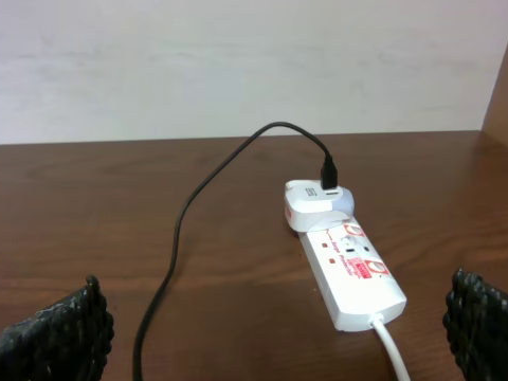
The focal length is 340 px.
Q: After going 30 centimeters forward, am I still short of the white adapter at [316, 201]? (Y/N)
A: N
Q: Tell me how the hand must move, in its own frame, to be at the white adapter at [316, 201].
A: Right 45 millimeters; down 83 millimeters; forward 236 millimeters
